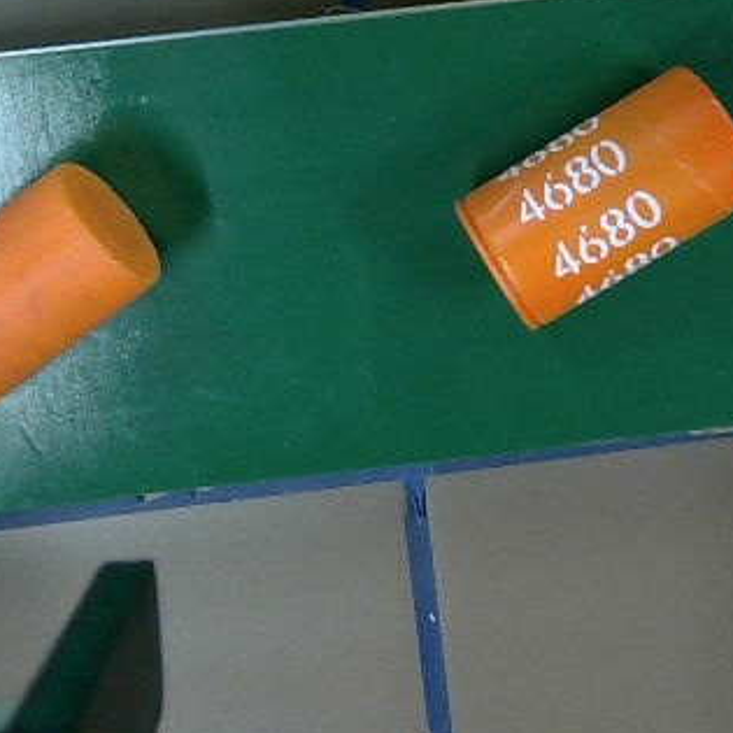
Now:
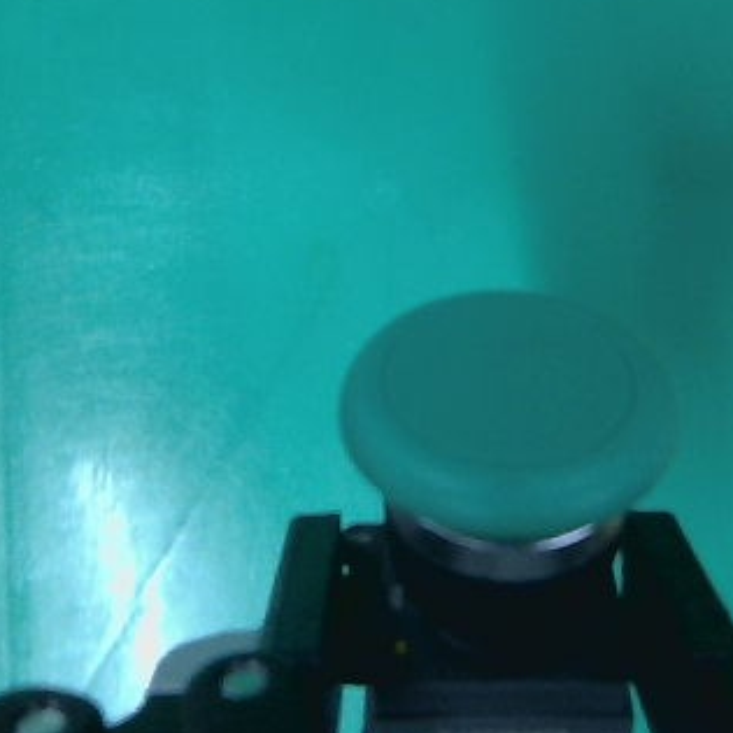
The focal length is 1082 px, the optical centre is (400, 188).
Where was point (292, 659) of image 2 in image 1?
on the gripper
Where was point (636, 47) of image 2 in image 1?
out of view
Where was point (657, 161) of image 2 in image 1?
out of view
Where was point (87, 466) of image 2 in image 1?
out of view
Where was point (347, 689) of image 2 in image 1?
on the gripper
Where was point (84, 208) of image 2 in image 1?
out of view
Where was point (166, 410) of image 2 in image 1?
out of view
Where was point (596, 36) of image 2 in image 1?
out of view
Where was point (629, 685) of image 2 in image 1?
on the gripper
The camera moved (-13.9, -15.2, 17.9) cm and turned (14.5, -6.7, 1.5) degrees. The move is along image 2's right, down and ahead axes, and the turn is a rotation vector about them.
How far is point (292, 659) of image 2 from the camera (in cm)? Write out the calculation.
In image 1: it moves with the camera, so can't triangulate
Depth ≈ 11.6 cm
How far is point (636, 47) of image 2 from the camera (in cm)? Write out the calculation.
In image 1: out of view, so can't triangulate
Depth ≈ 24.3 cm
